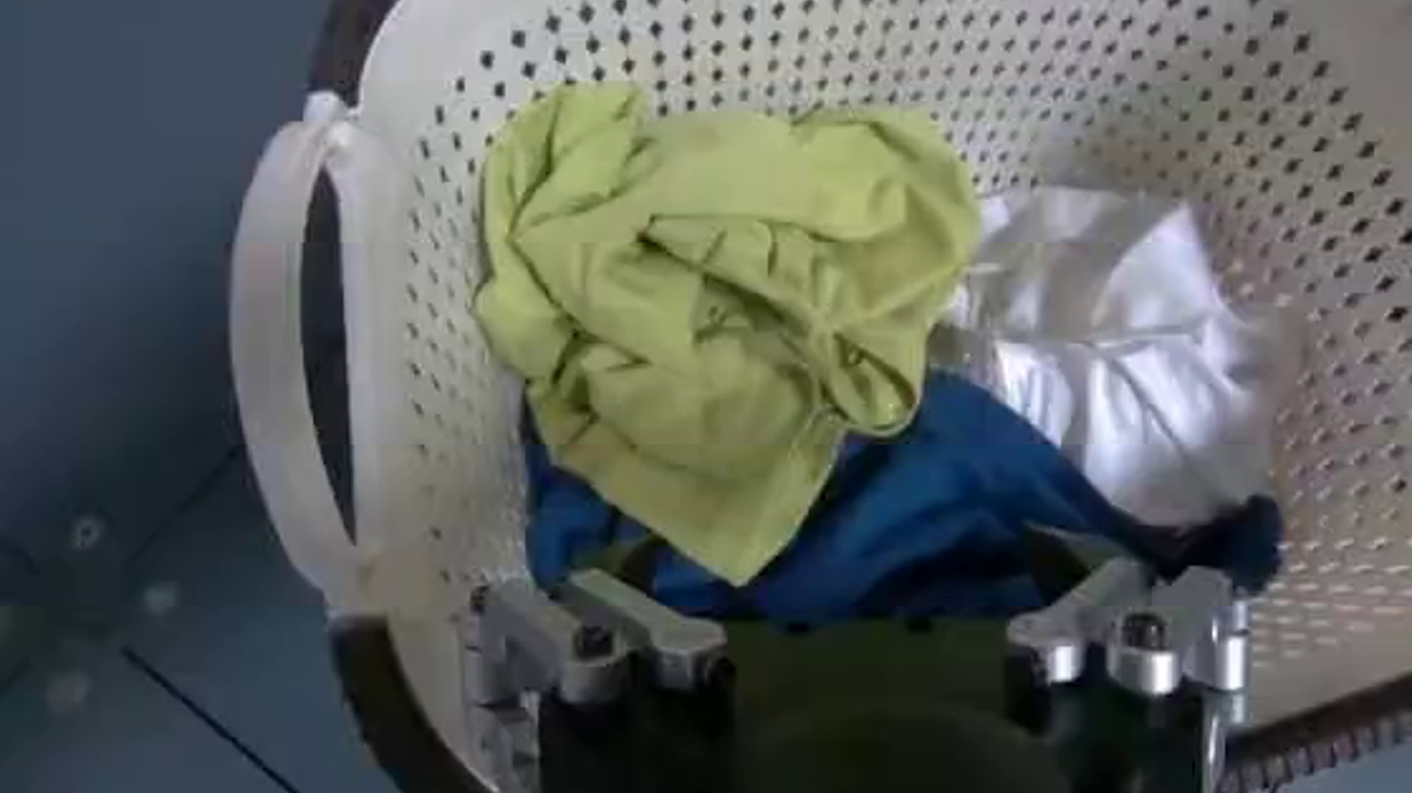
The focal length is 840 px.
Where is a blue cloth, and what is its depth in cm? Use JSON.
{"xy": [905, 549], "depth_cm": 32.8}
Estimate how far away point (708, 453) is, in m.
0.32
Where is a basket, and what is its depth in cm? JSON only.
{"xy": [1158, 34], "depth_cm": 35.1}
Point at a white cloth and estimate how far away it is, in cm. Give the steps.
Location: (1092, 329)
Opposite edges: (1054, 437), (1203, 256)
Span in the image = √((1203 − 1054)² + (437 − 256)²) = 234 px
Physical span ≈ 9.7 cm
Distance = focal length × physical span ÷ span in the image = 840 × 9.7 ÷ 234 = 34.8 cm
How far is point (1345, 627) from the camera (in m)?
0.26
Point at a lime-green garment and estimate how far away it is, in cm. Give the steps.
Location: (733, 248)
Opposite edges: (697, 560), (739, 113)
Span in the image = √((739 − 697)² + (560 − 113)²) = 449 px
Physical span ≈ 17.7 cm
Distance = focal length × physical span ÷ span in the image = 840 × 17.7 ÷ 449 = 33.1 cm
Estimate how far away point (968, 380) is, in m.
0.37
